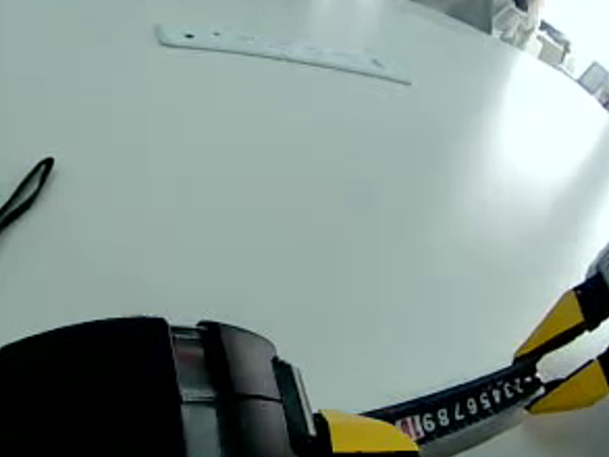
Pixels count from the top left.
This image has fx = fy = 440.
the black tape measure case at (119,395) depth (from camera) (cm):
6.4
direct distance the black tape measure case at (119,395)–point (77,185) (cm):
17.3
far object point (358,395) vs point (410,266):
point (410,266)
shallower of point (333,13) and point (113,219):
point (113,219)
